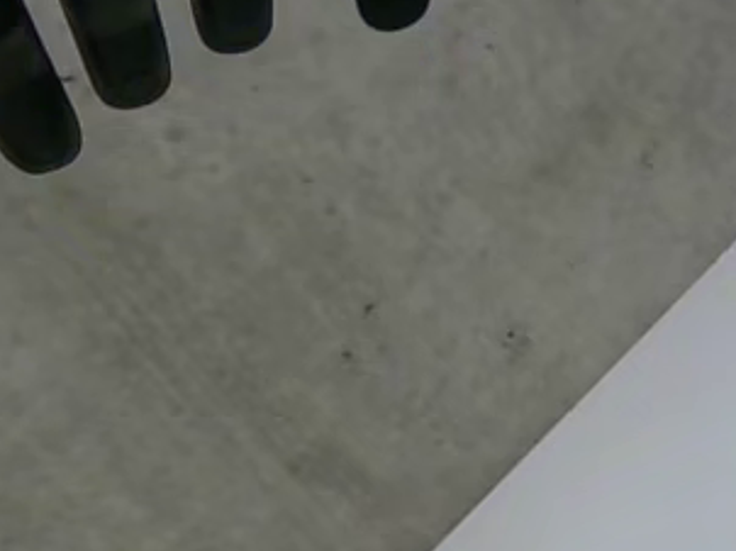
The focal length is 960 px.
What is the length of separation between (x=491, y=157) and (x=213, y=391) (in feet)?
0.951

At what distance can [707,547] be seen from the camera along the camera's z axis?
16.29 inches

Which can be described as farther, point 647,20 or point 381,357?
point 647,20

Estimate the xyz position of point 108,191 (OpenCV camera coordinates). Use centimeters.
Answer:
(-18.0, -5.7, 68.6)

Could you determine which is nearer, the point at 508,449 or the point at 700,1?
the point at 508,449

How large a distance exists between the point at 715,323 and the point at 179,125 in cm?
41.0

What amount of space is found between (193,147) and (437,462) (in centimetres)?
29.2

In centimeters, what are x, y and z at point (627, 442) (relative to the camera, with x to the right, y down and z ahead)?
(16.6, 10.7, 59.6)

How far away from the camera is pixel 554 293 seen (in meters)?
0.772

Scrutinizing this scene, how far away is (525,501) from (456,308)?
0.551 ft

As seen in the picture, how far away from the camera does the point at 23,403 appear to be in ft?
2.107

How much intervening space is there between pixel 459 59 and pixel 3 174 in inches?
13.99

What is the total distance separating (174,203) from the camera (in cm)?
69.7

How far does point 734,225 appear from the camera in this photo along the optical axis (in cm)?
83.6

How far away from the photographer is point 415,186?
75.4 centimetres

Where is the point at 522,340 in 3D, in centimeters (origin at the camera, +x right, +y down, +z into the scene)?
(12.3, 5.2, 75.6)

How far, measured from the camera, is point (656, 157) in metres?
0.825

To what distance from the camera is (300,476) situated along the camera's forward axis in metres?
0.686

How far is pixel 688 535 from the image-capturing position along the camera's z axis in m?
0.437

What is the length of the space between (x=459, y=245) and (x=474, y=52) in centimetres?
15.9

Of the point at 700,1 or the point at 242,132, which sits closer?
the point at 242,132
